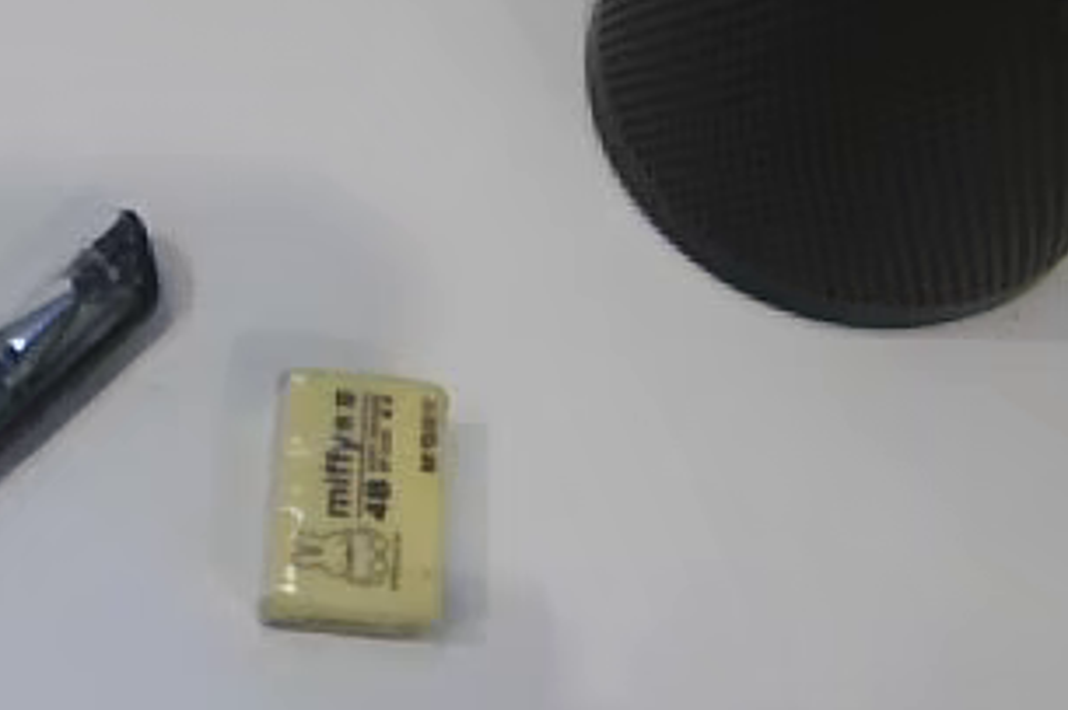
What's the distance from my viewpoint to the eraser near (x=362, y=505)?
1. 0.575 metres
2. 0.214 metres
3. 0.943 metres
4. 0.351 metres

2

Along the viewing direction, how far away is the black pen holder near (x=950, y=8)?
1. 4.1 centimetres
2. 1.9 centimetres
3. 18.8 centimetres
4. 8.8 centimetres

3

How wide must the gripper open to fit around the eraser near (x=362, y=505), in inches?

0.9 inches

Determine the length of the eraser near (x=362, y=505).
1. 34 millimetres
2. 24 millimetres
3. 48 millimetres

1

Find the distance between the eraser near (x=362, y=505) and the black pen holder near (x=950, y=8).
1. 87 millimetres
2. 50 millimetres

1

